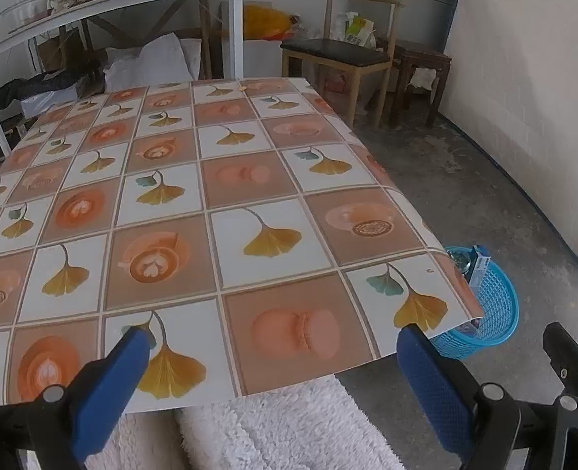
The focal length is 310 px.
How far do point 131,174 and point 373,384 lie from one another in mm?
630

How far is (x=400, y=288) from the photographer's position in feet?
0.779

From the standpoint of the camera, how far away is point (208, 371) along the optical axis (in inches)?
7.24

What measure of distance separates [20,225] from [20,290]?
0.115 metres

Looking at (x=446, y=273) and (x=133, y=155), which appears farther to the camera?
(x=133, y=155)

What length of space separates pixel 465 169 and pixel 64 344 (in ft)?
5.093

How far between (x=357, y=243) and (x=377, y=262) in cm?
2.6

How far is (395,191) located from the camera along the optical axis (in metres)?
0.344

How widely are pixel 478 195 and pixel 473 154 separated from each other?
408 mm

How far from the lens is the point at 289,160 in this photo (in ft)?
1.197

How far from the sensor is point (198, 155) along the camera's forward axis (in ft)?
1.215

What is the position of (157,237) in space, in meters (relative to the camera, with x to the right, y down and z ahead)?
(-0.120, 0.002, 0.267)

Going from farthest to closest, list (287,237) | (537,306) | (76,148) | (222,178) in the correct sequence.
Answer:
(537,306), (76,148), (222,178), (287,237)

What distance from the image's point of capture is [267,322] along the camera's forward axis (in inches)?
8.36

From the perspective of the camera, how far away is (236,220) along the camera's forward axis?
0.287 metres

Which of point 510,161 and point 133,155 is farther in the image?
point 510,161

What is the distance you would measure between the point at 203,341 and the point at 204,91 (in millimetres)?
500

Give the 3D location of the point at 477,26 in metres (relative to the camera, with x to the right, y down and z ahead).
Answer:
(1.082, -1.187, 1.224)

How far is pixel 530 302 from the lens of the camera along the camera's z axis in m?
0.777

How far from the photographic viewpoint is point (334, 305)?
225 millimetres

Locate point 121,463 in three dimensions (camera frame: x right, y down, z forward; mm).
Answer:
(-116, 160, 150)

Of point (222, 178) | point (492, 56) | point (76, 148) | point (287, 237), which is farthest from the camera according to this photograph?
point (492, 56)
